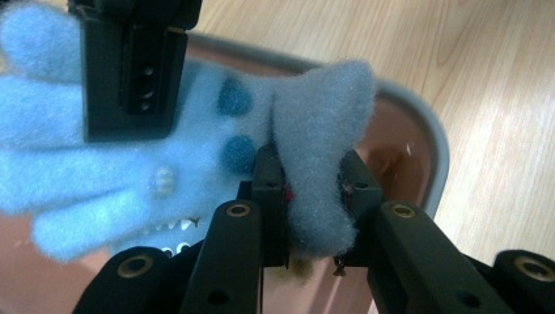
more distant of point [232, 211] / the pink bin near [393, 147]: the pink bin near [393, 147]
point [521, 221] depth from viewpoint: 180 millimetres
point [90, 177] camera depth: 91 millimetres
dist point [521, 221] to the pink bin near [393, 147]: 96 millimetres
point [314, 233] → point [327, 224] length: 4 millimetres
